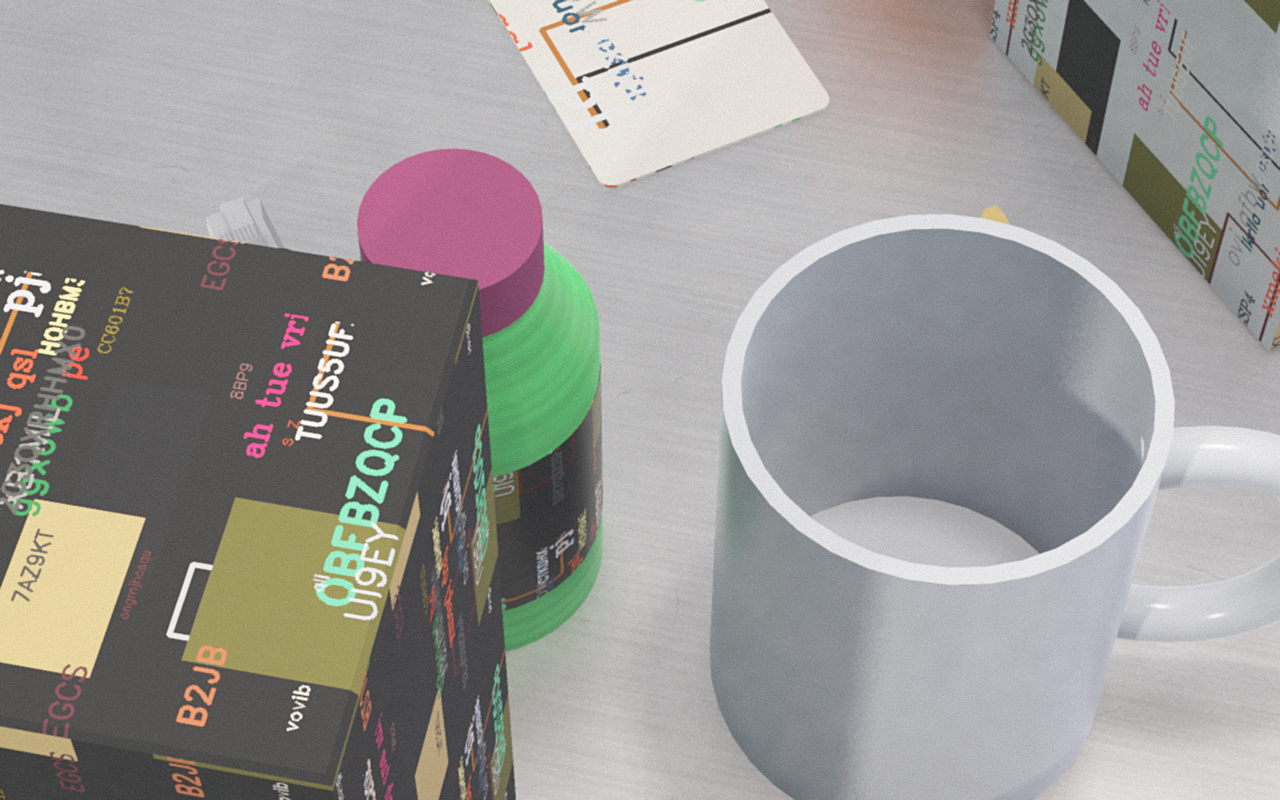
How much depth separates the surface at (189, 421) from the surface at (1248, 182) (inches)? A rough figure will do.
9 inches
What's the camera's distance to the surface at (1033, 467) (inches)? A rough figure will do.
20 inches
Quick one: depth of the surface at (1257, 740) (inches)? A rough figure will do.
20 inches
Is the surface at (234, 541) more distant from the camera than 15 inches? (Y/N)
N
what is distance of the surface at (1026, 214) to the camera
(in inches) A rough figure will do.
23 inches
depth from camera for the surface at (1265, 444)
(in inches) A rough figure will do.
18 inches
